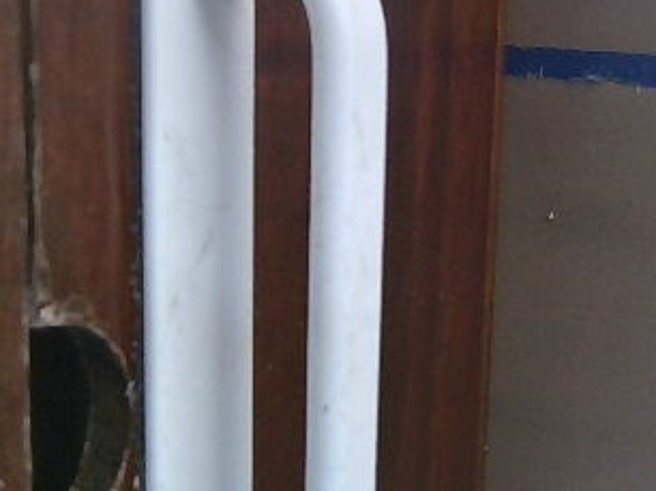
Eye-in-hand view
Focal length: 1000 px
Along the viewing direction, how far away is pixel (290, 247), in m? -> 0.206 m
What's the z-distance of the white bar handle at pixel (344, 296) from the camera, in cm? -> 16.0 cm
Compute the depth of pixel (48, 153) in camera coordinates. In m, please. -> 0.147 m
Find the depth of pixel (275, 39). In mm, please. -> 195 mm
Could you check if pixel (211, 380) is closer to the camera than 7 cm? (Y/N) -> N
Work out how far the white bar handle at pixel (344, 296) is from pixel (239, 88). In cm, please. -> 4.3 cm
